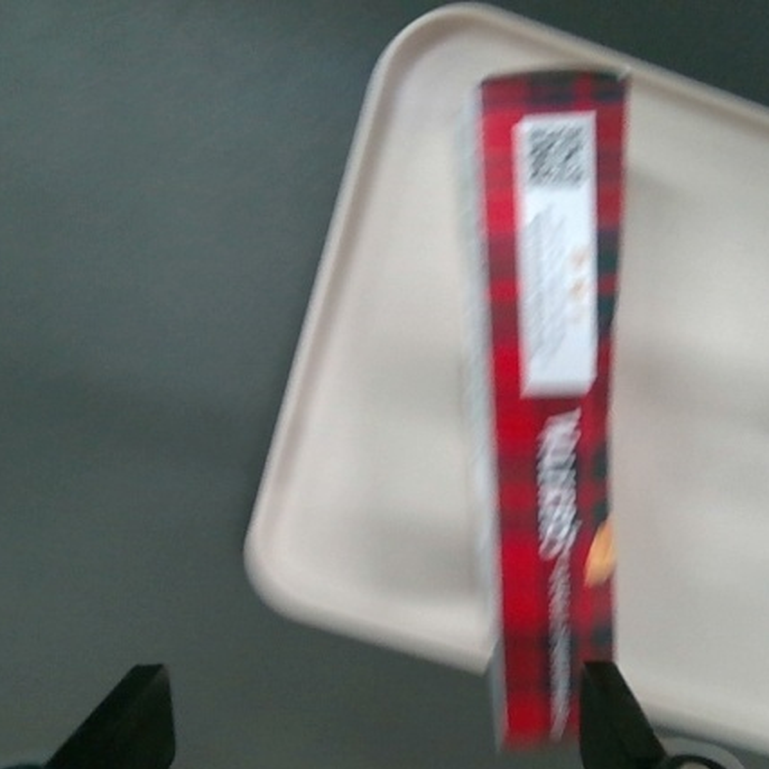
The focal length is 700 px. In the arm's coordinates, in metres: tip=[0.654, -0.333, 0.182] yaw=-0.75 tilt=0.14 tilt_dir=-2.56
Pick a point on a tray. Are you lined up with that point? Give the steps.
Tray: at (381, 416)
Where the gripper would land: (405, 449)
Error right in the image ≈ -0.011 m
Error up in the image ≈ 0.016 m
Image right, in the arm's axes = (cos(yaw), sin(yaw)) = (cos(-0.75), sin(-0.75)) = (0.732, -0.682)
Image up, in the arm's axes = (-sin(yaw), cos(yaw)) = (0.682, 0.732)
Move = error right * image right + error up * image up = -0.011 * (0.732, -0.682) + 0.016 * (0.682, 0.732) = (0.003, 0.019) m
Goal = tip + move = (0.654, -0.333) + (0.003, 0.019) = (0.657, -0.314) m
Distance to move = sqrt(0.003^2 + 0.019^2) = 0.019 m
Lined up (within 0.02 m)? 0.019 < 0.02, so yes
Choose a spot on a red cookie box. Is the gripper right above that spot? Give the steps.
Red cookie box: at (551, 399)
Where the gripper would land: (405, 449)
Error right in the image ≈ 0.051 m
Error up in the image ≈ 0.045 m
Image right, in the arm's axes = (cos(yaw), sin(yaw)) = (cos(-0.75), sin(-0.75)) = (0.732, -0.682)
Image up, in the arm's axes = (-sin(yaw), cos(yaw)) = (0.682, 0.732)
Move = error right * image right + error up * image up = 0.051 * (0.732, -0.682) + 0.045 * (0.682, 0.732) = (0.068, -0.002) m
Goal = tip + move = (0.654, -0.333) + (0.068, -0.002) = (0.722, -0.335) m
Distance to move = sqrt(0.068^2 + (-0.002)^2) = 0.068 m
Lined up (within 0.02 m)? 0.068 >= 0.02, so no
